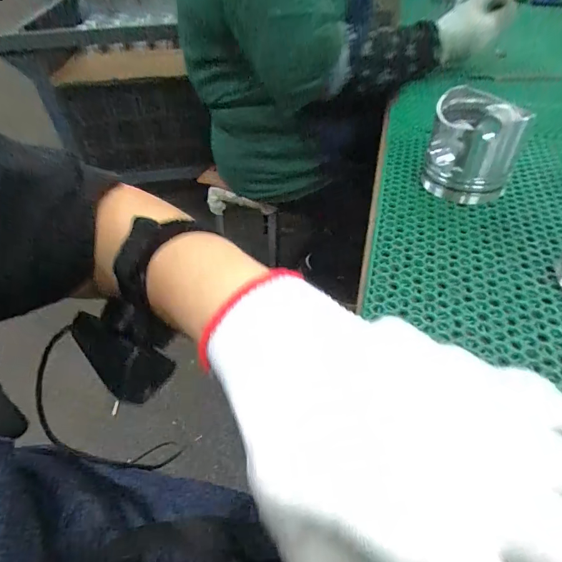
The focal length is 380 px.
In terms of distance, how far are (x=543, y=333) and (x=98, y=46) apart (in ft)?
5.285

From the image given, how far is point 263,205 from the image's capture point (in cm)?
102.7

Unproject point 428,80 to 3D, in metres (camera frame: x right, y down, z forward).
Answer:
(0.259, -0.354, 0.671)

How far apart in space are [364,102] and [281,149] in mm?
193

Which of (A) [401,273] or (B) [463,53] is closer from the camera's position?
(A) [401,273]

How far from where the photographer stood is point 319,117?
0.746 metres

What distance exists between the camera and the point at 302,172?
903 millimetres

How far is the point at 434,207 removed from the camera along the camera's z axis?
42.4cm

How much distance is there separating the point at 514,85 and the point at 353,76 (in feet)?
0.872

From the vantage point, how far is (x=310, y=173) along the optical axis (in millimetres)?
921

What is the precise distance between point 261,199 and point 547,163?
0.657 m

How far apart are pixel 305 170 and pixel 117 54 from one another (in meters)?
0.921

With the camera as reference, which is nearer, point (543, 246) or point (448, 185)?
point (543, 246)

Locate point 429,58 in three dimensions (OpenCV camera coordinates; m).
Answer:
(0.255, -0.381, 0.652)

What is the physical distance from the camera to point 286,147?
81.6 cm

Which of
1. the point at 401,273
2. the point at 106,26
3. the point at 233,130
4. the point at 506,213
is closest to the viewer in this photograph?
the point at 401,273

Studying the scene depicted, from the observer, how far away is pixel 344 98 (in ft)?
2.348

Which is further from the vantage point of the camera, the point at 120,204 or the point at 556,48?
the point at 556,48

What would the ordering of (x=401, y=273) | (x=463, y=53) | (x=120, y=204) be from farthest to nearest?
(x=463, y=53), (x=401, y=273), (x=120, y=204)

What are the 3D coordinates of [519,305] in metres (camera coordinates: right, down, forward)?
(0.200, 0.020, 0.320)

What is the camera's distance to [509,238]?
1.246 ft

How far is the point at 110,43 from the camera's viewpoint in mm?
1291

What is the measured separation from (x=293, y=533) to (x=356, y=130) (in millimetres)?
837
